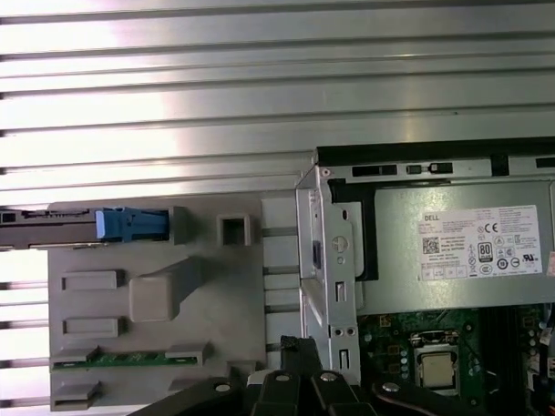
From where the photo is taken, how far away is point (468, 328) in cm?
35.7

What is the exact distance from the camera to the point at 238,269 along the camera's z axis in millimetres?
368

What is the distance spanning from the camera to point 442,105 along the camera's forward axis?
0.387 m

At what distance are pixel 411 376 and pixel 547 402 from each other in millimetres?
129

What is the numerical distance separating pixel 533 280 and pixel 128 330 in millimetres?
348

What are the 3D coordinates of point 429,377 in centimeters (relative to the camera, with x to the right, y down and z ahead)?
(14.9, 16.6, 34.9)

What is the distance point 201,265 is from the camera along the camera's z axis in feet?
1.202

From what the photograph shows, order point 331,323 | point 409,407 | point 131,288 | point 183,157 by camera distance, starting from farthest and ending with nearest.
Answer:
point 183,157, point 131,288, point 331,323, point 409,407

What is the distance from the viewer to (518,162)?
0.213 metres

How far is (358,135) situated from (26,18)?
0.373m

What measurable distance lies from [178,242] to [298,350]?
219 millimetres

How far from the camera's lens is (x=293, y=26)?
385 millimetres

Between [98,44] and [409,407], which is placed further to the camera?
[98,44]

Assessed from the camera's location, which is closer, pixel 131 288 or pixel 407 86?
pixel 131 288

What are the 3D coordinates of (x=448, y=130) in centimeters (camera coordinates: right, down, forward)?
(18.4, -8.3, 38.5)

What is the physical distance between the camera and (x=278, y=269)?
37.9 cm

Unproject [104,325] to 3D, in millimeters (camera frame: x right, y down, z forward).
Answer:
(-171, 116, 352)

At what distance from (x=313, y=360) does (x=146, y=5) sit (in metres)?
0.398

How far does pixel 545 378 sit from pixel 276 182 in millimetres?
314

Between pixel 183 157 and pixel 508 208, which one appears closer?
pixel 508 208

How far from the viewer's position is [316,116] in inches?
15.06

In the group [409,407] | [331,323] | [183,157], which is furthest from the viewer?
[183,157]

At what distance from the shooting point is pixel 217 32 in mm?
383
